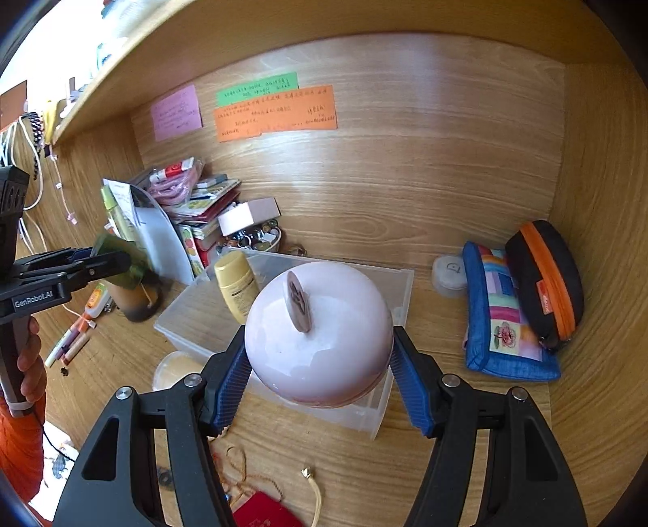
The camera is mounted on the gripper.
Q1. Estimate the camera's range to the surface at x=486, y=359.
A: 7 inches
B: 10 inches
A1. A

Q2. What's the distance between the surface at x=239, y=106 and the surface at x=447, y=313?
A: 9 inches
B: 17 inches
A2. B

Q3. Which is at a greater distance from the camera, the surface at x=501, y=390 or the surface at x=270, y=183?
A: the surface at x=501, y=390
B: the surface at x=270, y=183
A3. B

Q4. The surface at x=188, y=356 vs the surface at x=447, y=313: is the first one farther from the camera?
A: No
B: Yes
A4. A

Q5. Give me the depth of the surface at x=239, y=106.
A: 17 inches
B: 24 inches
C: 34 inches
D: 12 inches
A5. D

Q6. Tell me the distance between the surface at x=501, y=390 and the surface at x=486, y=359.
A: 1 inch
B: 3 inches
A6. B

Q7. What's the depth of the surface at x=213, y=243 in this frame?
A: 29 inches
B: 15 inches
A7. B

